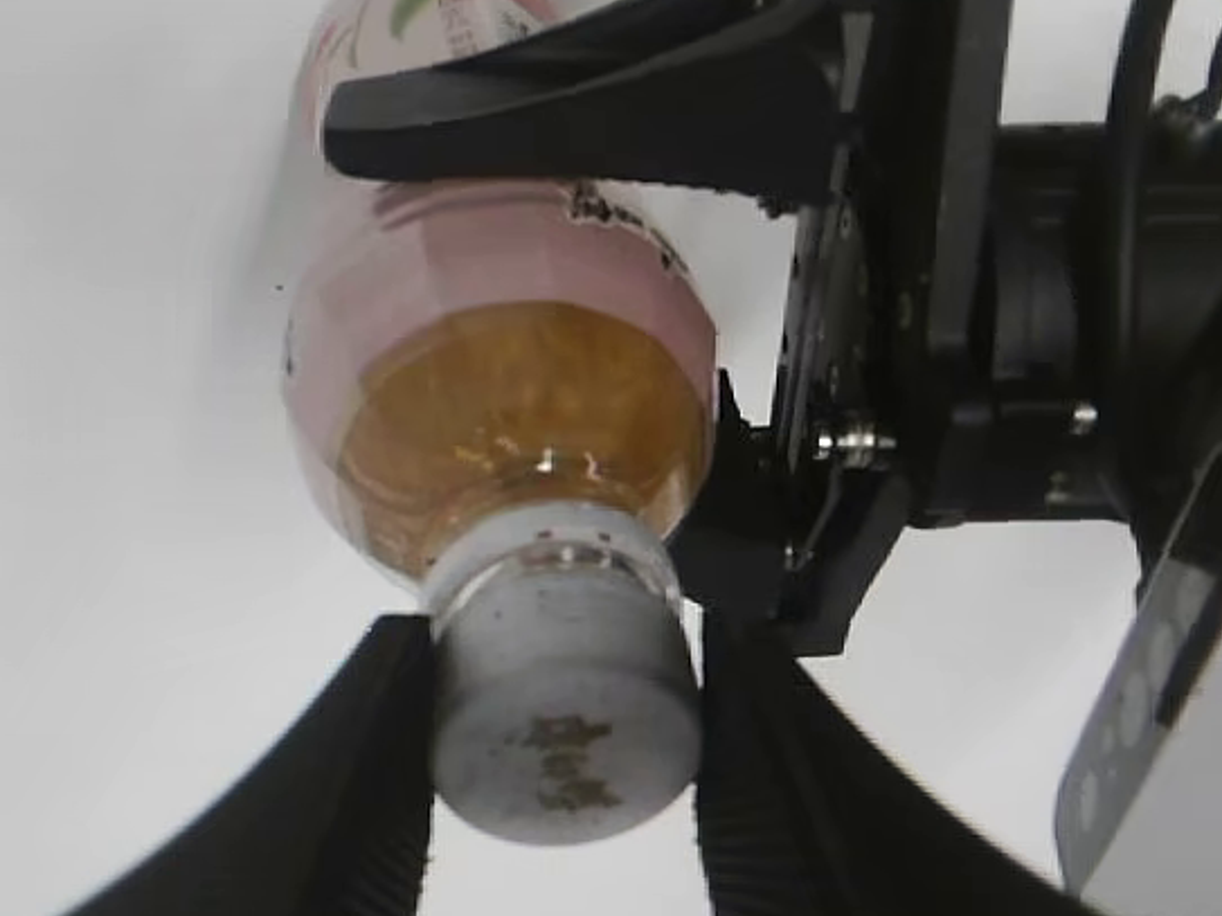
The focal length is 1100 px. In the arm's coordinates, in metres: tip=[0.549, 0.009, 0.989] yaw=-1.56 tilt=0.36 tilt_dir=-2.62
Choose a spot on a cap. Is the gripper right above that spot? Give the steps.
Cap: pixel (565, 741)
Going straight down, the gripper lands at: (570, 705)
Error right in the picture ≈ -0.003 m
Error up in the picture ≈ 0.009 m (measured parallel to the ground, though from here the point appears below the landing spot)
Picture right, in the arm's axes = (cos(yaw), sin(yaw)) = (cos(-1.56), sin(-1.56)) = (0.011, -1.000)
Picture up, in the arm's axes = (-sin(yaw), cos(yaw)) = (1.000, 0.011)
Move = error right × picture right + error up × picture up = -0.003 × (0.011, -1.000) + 0.009 × (1.000, 0.011) = (0.009, 0.003) m
Target = tip + move = (0.549, 0.009) + (0.009, 0.003) = (0.558, 0.012) m
Distance to move = √(0.009² + 0.003²) = 0.009 m
Lined up (within 0.02 m)? 0.009 < 0.02, so yes
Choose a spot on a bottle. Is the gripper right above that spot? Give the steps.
Bottle: pixel (511, 403)
Going straight down, the gripper lands at: (570, 705)
Error right in the picture ≈ -0.002 m
Error up in the picture ≈ 0.018 m
Picture right, in the arm's axes = (cos(yaw), sin(yaw)) = (cos(-1.56), sin(-1.56)) = (0.011, -1.000)
Picture up, in the arm's axes = (-sin(yaw), cos(yaw)) = (1.000, 0.011)
Move = error right × picture right + error up × picture up = -0.002 × (0.011, -1.000) + 0.018 × (1.000, 0.011) = (0.018, 0.002) m
Target = tip + move = (0.549, 0.009) + (0.018, 0.002) = (0.567, 0.011) m
Distance to move = √(0.018² + 0.002²) = 0.018 m
Lined up (within 0.02 m)? 0.018 < 0.02, so yes
